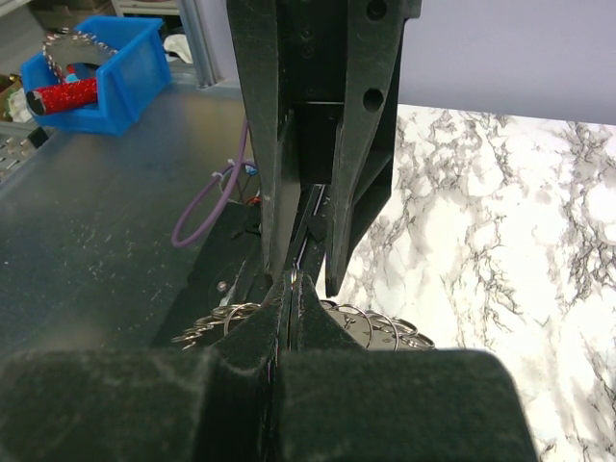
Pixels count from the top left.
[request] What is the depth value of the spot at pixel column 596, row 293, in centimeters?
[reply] 42.2
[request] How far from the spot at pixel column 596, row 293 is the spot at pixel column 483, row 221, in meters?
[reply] 0.146
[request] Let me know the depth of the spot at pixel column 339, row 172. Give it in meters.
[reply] 0.156
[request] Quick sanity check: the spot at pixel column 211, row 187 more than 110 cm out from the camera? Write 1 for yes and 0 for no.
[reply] 0
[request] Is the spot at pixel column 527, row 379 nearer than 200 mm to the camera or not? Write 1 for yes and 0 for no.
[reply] 0
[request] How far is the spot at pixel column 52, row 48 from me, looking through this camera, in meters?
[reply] 0.631
